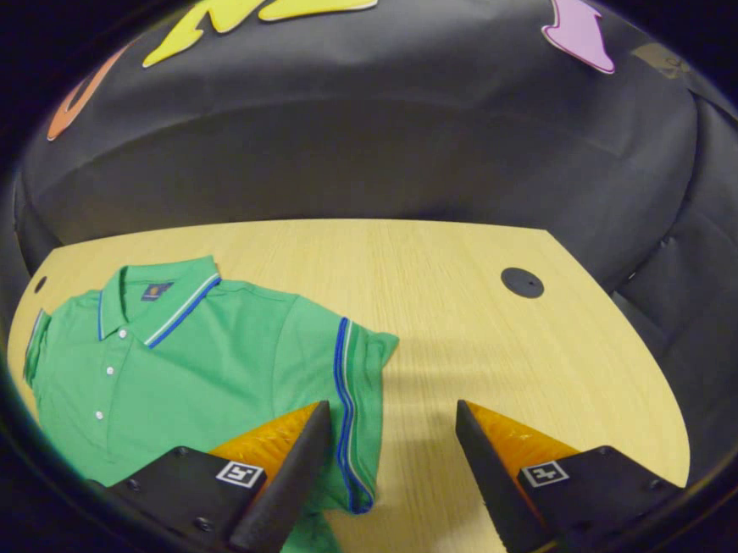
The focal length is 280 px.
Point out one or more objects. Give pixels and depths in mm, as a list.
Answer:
- round dark grommet (523, 281): 279 mm

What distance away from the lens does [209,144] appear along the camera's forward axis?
0.872ft

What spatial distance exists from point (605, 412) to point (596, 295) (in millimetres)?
194

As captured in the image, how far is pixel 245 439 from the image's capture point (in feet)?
0.295

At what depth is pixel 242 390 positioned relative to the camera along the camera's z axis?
0.531ft

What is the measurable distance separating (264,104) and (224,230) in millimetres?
206

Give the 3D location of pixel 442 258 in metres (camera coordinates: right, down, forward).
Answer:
(0.086, -0.024, 0.309)

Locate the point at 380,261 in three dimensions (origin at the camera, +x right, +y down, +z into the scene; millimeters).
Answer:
(13, -19, 299)

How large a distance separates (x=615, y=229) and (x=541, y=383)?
17.36 inches

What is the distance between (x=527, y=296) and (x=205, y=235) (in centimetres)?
43.0

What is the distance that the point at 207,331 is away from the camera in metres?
0.204

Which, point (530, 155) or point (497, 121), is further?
point (530, 155)

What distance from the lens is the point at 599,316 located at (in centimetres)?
23.0

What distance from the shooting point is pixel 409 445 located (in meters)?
0.136

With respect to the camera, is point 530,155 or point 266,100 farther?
point 530,155

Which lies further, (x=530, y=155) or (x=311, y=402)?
(x=530, y=155)

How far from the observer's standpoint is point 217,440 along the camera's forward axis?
0.123 meters

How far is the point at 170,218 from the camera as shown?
340mm
